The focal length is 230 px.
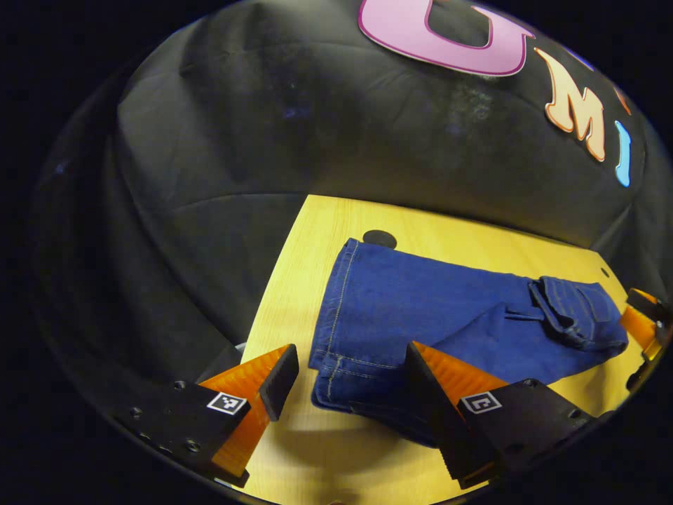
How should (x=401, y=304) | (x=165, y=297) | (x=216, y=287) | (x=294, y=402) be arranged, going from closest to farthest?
(x=294, y=402)
(x=401, y=304)
(x=165, y=297)
(x=216, y=287)

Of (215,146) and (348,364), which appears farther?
(215,146)

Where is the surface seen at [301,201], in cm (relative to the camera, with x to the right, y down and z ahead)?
(-7.2, -11.8, 44.7)

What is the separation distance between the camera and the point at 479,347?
17.7cm

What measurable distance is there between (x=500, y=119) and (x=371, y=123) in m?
0.235

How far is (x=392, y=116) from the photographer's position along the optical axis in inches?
11.39

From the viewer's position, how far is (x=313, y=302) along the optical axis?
0.238m

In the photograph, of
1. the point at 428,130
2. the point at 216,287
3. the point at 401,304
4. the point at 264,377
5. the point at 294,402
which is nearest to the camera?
the point at 264,377

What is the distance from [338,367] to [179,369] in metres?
0.624

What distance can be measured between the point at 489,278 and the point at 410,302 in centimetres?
15.5

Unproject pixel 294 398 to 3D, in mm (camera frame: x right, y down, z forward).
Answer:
(-38, 136, 146)

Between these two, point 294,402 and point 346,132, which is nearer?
point 294,402

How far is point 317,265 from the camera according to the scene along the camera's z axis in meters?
0.290

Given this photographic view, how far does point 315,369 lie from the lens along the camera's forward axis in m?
0.171

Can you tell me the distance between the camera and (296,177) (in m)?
0.402

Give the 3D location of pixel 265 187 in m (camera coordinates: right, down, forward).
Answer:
(-0.143, -0.146, 0.415)

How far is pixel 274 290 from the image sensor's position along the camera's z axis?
248mm

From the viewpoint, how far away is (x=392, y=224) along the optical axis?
395 mm

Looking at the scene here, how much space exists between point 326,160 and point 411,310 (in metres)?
0.313

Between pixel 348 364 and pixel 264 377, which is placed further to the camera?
pixel 348 364

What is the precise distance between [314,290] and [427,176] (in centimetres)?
31.3

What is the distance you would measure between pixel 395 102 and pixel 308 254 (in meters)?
0.301

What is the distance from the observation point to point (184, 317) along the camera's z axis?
1.698 feet
